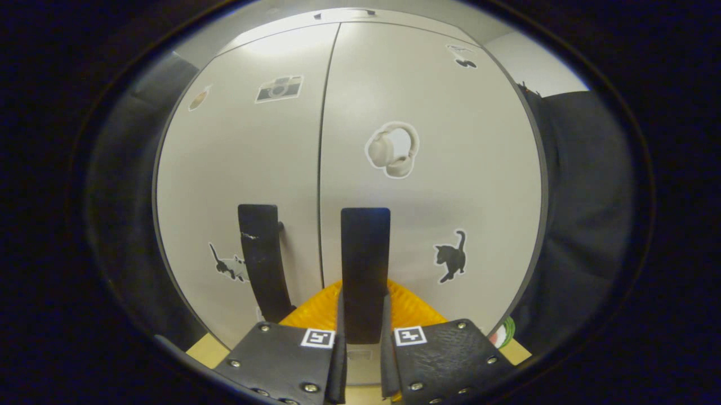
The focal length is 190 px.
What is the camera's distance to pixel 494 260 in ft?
0.487

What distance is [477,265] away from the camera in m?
0.147

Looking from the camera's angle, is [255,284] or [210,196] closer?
[255,284]

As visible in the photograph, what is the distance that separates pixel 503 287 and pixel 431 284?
0.123 meters

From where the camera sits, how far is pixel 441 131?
0.448 feet

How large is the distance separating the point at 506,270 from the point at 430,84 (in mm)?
251

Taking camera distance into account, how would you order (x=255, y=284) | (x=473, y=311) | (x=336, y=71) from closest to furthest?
(x=255, y=284)
(x=336, y=71)
(x=473, y=311)

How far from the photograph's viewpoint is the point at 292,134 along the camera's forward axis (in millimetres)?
129

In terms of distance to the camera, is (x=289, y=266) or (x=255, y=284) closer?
(x=255, y=284)

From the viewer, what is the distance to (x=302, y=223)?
5.36 inches

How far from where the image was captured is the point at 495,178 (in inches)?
5.60

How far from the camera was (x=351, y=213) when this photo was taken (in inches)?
4.00

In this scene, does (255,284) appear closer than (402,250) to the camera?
Yes

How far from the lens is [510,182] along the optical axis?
0.144m

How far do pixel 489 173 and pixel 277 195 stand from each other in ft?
0.639

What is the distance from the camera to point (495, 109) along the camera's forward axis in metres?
0.137

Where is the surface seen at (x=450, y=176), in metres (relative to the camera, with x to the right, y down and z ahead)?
(0.076, -0.030, 0.139)

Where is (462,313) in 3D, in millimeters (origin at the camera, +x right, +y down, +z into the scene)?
(121, 145, 154)

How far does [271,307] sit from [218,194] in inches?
4.80

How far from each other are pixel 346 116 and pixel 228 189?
5.03 inches

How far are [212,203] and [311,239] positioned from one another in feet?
0.357

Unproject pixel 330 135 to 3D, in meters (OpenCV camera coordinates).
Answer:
(-0.025, -0.065, 0.131)

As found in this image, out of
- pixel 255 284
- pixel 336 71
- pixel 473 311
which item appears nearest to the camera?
pixel 255 284
